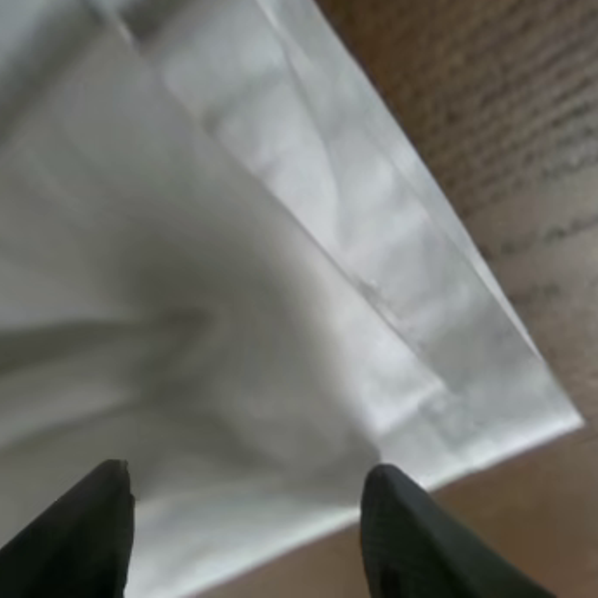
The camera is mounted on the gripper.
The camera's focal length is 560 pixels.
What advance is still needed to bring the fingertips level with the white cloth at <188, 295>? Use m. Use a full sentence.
Measured along the approach axis, the fingertips are short of the white cloth at <188, 295> by 0.020 metres.

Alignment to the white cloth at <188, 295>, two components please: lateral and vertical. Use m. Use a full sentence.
Before approaching the white cloth at <188, 295>, the arm must first move 0.010 metres to the left and 0.027 metres up.

